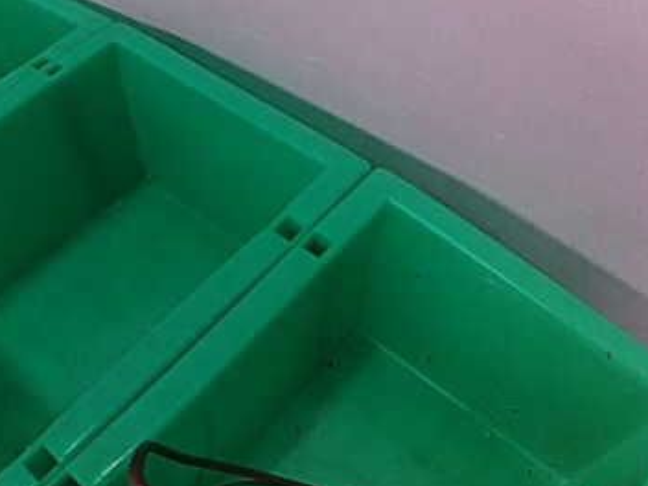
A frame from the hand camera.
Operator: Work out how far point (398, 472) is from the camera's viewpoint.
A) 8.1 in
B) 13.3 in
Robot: A) 8.1 in
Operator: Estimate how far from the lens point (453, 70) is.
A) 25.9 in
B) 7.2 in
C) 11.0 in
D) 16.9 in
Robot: B) 7.2 in
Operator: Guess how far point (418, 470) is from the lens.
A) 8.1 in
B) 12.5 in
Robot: A) 8.1 in
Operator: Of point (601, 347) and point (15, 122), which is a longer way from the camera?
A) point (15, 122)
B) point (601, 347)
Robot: A) point (15, 122)
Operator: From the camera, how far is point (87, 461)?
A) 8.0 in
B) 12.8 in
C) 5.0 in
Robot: C) 5.0 in
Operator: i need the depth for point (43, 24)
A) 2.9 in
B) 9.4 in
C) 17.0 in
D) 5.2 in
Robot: B) 9.4 in
